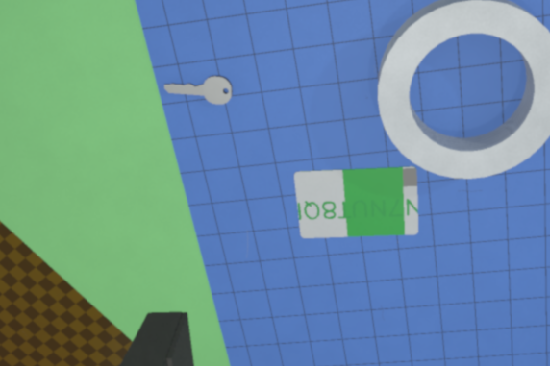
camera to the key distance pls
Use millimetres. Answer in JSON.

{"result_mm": 433}

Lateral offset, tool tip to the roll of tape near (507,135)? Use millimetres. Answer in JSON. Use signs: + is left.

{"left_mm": -105}

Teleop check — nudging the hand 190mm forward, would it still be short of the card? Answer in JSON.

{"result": true}

